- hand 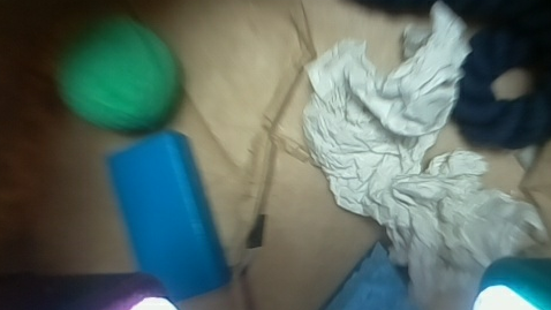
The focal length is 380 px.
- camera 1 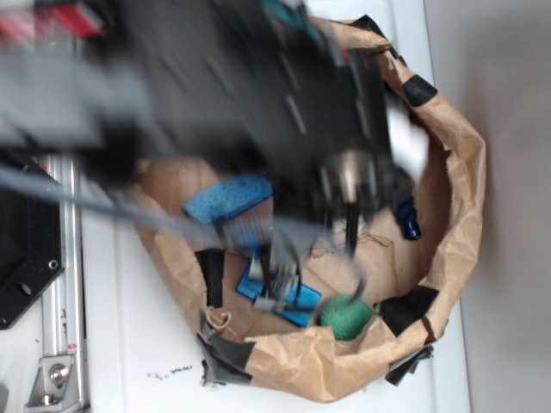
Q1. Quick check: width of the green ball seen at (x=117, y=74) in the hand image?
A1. 1.6 in

